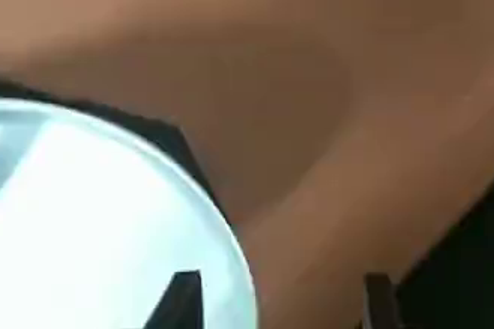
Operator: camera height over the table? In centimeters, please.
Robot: It's 22.8 centimetres up.
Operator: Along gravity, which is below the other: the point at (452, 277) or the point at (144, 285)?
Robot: The point at (452, 277) is lower.
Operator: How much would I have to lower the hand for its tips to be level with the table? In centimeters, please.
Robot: The drop is 16.0 centimetres.
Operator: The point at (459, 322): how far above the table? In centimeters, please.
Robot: It's 7.5 centimetres up.
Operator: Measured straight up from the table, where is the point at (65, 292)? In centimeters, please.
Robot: Its height is 5.0 centimetres.
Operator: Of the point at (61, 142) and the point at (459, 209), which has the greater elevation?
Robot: It's the point at (61, 142).
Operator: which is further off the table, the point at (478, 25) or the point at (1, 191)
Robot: It's the point at (1, 191).
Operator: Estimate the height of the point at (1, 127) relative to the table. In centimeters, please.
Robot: Its height is 2.5 centimetres.
